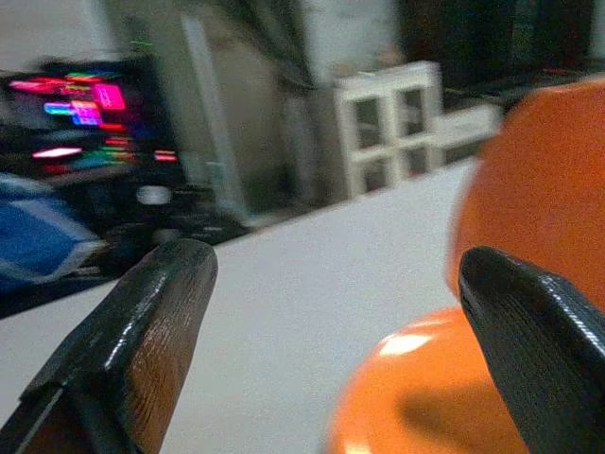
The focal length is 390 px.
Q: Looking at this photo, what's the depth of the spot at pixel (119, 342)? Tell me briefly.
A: Around 6.0cm.
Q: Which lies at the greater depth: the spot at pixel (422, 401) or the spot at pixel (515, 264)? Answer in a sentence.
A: It would be the spot at pixel (422, 401).
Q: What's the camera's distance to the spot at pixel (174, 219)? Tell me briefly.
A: 92.6cm, roughly.
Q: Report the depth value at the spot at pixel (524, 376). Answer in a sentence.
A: I'd say 7.4cm.
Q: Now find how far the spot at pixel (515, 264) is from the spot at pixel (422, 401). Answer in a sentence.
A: They're about 22.3cm apart.
